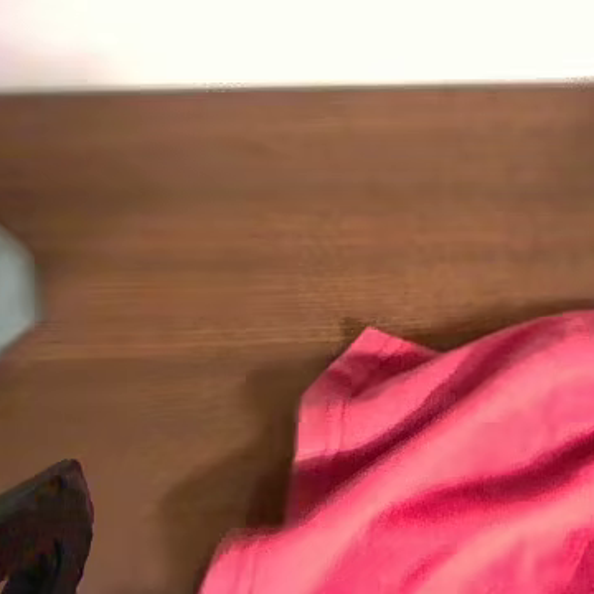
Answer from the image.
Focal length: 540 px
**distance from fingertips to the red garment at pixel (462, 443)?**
About 0.147 metres straight-line.

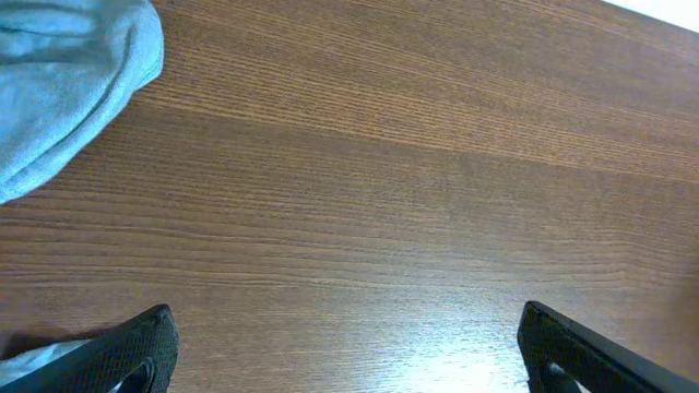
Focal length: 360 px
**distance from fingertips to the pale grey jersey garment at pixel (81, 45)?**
About 0.204 metres straight-line.

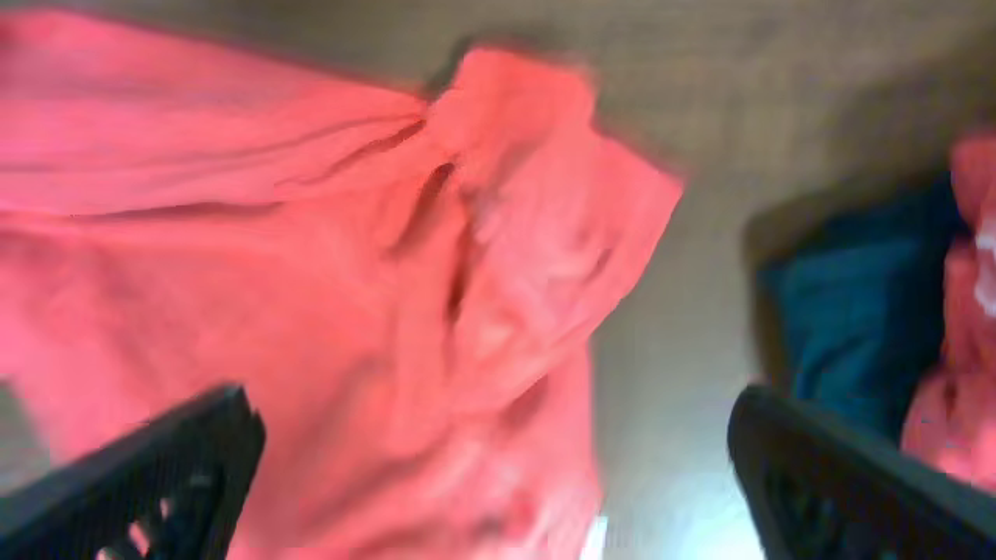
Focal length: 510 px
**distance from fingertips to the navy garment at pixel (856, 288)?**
About 0.254 metres straight-line.

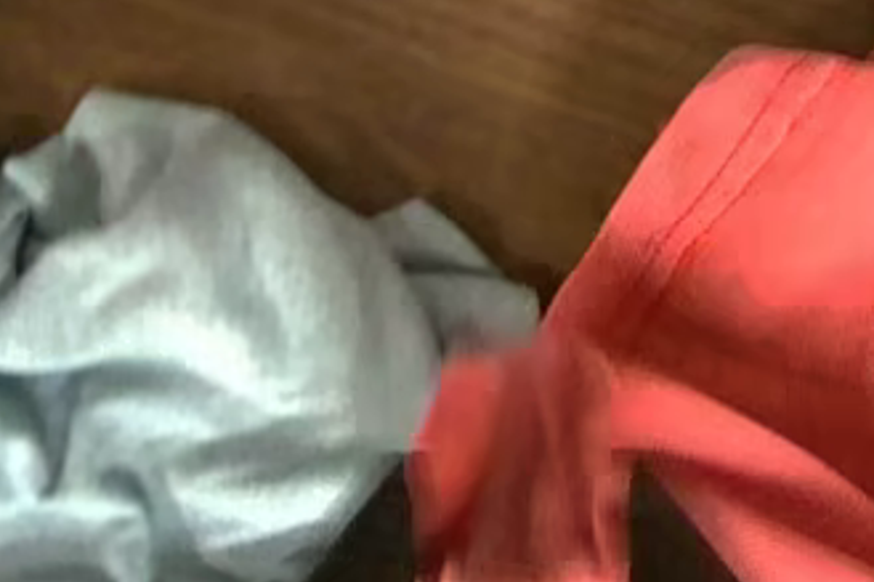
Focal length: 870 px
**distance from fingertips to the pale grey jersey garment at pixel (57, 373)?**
About 0.118 metres straight-line.

